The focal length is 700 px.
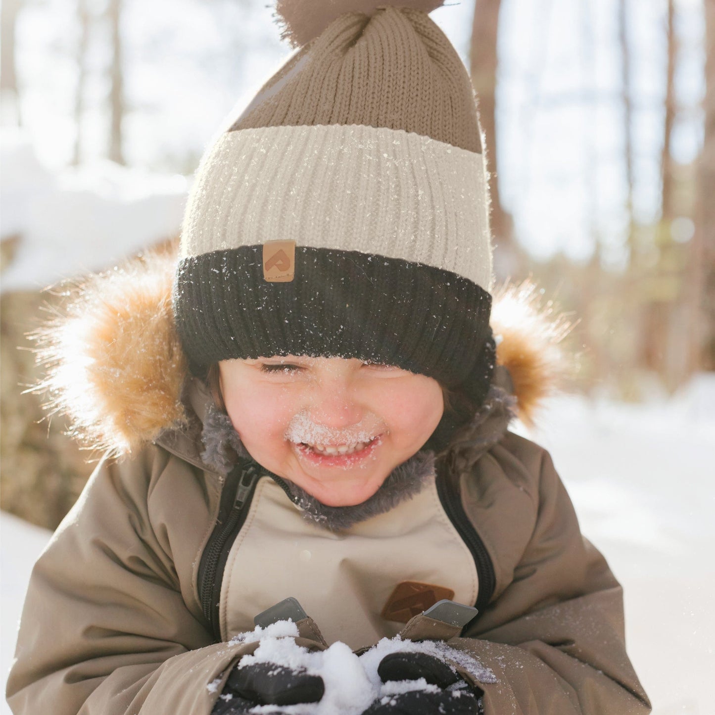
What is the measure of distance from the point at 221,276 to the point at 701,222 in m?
7.50

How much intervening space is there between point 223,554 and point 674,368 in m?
8.74

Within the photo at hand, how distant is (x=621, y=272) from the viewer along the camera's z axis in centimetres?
1143

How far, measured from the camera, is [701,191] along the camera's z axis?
728 centimetres

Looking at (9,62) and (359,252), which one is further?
(9,62)

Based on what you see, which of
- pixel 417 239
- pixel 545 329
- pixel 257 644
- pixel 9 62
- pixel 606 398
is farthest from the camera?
pixel 9 62

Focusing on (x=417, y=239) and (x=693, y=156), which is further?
(x=693, y=156)

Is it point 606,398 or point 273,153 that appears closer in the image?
point 273,153

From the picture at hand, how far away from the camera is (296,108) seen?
50.2 inches

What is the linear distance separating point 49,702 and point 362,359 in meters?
0.74

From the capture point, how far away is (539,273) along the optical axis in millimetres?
12555

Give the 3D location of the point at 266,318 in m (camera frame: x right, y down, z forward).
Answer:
(-0.15, -0.06, 1.16)

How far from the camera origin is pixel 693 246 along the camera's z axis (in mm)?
7797

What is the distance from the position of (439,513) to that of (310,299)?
1.73 feet

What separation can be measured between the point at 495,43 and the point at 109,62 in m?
8.46

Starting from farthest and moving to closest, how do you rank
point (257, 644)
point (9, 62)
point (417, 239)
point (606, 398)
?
point (9, 62)
point (606, 398)
point (417, 239)
point (257, 644)

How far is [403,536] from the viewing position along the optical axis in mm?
1339

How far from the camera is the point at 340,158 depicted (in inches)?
47.6

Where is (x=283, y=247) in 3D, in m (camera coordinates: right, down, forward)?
(-0.12, -0.18, 1.16)

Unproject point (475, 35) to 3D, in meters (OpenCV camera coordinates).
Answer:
(0.81, -2.21, 4.79)

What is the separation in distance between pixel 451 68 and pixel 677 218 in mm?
10523

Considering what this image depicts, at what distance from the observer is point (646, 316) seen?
13.5m

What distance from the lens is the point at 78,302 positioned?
1.44 meters
